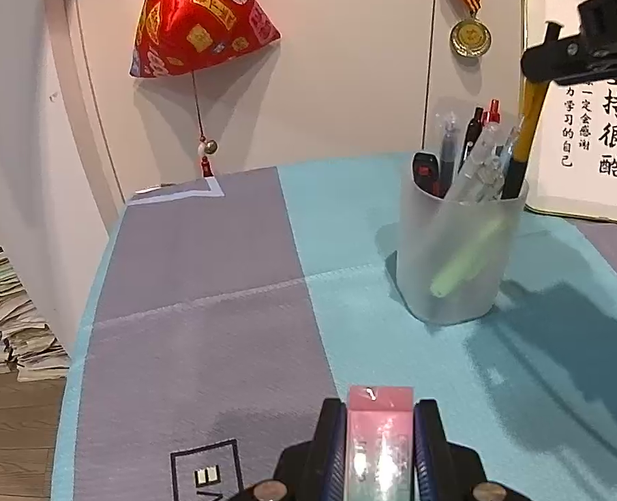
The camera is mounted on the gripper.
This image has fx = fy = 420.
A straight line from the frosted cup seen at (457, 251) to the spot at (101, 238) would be 60 centimeters long.
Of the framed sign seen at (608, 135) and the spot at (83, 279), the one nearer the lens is the framed sign seen at (608, 135).
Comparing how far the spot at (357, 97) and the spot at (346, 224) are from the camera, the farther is the spot at (357, 97).
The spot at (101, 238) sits 64 centimeters from the camera.
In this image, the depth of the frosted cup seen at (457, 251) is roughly 22 centimeters.
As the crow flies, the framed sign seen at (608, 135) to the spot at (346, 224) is 27 centimeters.
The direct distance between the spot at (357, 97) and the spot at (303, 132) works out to 10 centimeters.
